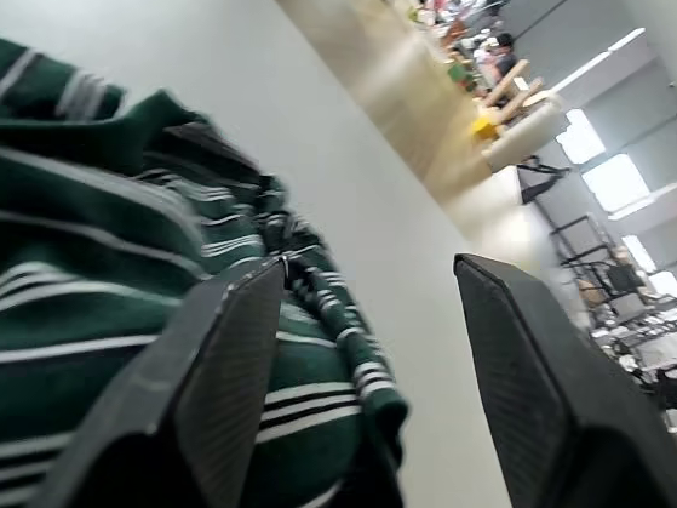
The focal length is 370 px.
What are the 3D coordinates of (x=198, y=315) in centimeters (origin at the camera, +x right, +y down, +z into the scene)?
(-2.5, 1.1, 6.7)

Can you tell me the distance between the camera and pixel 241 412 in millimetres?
73

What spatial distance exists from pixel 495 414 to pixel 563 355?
23mm

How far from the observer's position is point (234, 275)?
7.9cm

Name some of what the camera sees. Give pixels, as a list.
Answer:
- striped cloth (78, 314)

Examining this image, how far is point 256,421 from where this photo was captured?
83 mm

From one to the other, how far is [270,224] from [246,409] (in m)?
0.142

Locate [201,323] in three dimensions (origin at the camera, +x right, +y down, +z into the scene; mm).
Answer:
(-23, 12, 65)

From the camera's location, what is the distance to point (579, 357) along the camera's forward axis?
55 mm

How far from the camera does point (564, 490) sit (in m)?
0.053

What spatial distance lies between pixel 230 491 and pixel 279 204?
169 millimetres

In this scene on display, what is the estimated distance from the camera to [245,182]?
208 millimetres

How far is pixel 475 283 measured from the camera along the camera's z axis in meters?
0.082

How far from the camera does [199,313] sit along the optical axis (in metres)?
0.067
